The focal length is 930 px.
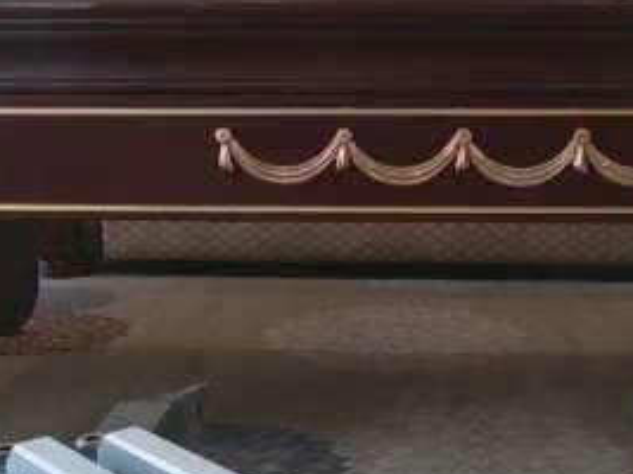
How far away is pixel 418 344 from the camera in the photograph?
5.119 ft

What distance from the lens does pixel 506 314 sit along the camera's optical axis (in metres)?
1.759

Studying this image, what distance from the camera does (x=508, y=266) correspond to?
6.854 feet

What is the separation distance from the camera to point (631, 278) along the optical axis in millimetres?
2042

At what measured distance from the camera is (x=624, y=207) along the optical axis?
2.762 feet

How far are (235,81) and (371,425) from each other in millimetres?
531

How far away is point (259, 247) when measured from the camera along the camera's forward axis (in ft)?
6.903

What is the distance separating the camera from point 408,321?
5.675 ft

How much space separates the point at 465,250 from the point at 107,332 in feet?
2.620

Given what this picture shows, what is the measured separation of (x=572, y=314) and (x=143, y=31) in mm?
1166

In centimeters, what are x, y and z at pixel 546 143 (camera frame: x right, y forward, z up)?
(21.1, 83.8, 8.6)

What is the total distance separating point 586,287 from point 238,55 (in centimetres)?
135.7

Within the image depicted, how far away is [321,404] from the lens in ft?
4.203

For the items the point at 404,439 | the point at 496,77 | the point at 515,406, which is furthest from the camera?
the point at 515,406

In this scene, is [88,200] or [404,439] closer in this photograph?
[88,200]

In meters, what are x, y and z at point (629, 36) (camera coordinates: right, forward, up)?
(0.278, 0.799, 0.178)

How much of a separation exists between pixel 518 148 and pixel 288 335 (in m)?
0.875

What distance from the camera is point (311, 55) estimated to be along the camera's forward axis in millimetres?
838

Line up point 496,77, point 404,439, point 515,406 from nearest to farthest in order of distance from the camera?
point 496,77 → point 404,439 → point 515,406

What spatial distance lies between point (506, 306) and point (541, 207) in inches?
39.59

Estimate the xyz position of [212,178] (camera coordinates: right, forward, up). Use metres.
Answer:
(-0.096, 0.875, 0.055)

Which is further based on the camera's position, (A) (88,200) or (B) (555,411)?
(B) (555,411)

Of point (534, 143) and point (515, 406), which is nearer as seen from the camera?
point (534, 143)
